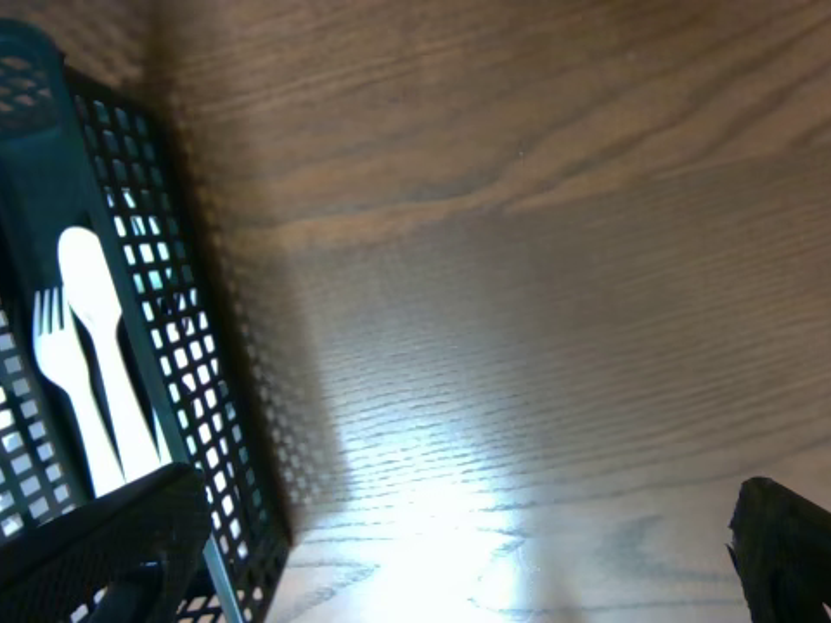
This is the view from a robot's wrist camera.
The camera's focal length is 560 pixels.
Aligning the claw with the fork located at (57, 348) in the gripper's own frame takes 0.220 m left and 0.072 m down.
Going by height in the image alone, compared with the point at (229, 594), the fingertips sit higher.
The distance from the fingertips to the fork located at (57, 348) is 0.300 m.
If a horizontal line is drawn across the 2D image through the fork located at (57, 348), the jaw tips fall below it.
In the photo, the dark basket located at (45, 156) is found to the left of the gripper.
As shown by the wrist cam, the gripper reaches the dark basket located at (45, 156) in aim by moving up.
